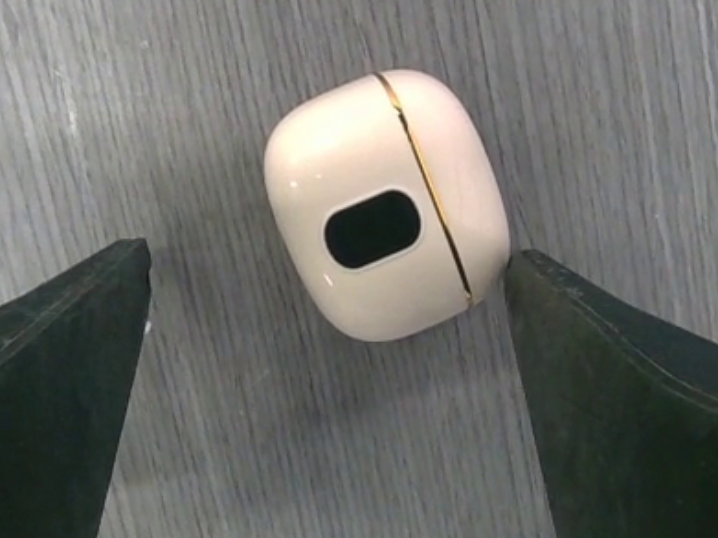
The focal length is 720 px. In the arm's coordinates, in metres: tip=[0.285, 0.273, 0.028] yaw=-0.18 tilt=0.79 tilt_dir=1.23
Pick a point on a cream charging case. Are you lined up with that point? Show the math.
Cream charging case: pixel (384, 197)
Spot straight below the gripper: (323, 265)
Offset right in the picture ≈ 0.009 m
Offset up in the picture ≈ 0.016 m
Picture right, in the arm's axes = (cos(yaw), sin(yaw)) = (cos(-0.18), sin(-0.18)) = (0.984, -0.179)
Picture up, in the arm's axes = (-sin(yaw), cos(yaw)) = (0.179, 0.984)
Move = offset right × picture right + offset up × picture up = 0.009 × (0.984, -0.179) + 0.016 × (0.179, 0.984) = (0.012, 0.014) m
Goal = tip + move = (0.285, 0.273) + (0.012, 0.014) = (0.297, 0.287) m
Distance to move = √(0.012² + 0.014²) = 0.018 m
Lined up (within 0.02 m)? 0.018 < 0.02, so yes
